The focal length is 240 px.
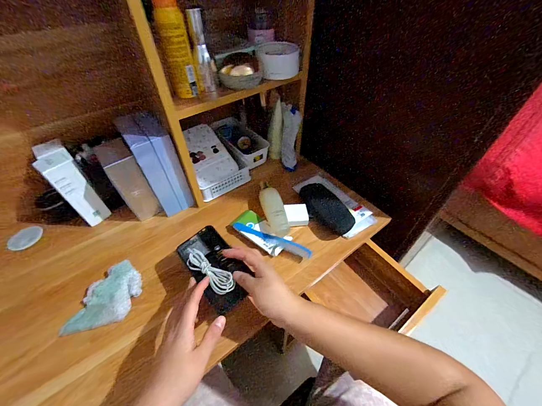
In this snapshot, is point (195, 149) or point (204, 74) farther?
point (195, 149)

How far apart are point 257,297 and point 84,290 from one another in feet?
1.162

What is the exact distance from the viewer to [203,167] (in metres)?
0.596

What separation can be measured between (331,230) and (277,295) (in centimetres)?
23.3

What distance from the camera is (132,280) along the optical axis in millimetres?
454

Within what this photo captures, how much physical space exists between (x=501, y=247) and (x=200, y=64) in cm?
139.8

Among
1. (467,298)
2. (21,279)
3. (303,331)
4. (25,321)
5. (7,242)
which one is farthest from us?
(467,298)

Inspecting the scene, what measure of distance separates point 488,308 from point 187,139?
5.307 feet

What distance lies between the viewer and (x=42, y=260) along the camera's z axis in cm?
50.1

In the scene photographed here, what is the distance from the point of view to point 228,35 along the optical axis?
18.25 inches

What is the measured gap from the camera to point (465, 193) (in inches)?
43.71

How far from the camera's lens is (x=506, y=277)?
1120mm

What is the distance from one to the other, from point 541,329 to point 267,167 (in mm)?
1476

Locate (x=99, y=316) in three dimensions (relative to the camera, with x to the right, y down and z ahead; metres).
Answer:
(-0.298, 0.198, 0.415)

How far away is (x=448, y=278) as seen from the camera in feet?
4.308

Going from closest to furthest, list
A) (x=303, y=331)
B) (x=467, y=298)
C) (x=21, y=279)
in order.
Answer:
1. (x=303, y=331)
2. (x=21, y=279)
3. (x=467, y=298)

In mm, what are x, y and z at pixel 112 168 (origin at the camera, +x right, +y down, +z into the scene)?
(-310, -68, 467)

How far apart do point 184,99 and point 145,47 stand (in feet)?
0.396

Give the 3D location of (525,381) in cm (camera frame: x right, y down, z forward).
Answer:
(123.6, 87.1, 116.0)

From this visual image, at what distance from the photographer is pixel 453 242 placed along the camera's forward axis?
4.115 ft

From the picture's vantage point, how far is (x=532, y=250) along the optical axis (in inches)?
38.63

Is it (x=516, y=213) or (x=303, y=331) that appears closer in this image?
(x=303, y=331)

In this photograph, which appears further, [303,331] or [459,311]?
[459,311]
